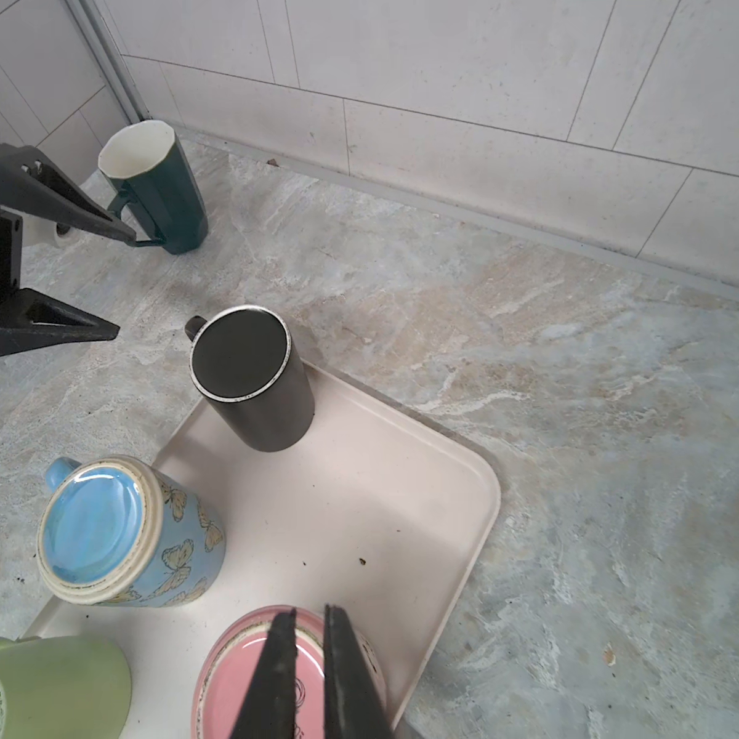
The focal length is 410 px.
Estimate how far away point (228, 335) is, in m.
0.318
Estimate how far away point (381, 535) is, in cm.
32.6
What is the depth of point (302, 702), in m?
0.190
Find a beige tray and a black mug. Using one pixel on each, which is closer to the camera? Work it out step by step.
Beige tray: pixel (377, 494), depth ≈ 34.0 cm
Black mug: pixel (250, 378), depth ≈ 29.7 cm
Comparison: 29.7 < 34.0
Closer: black mug
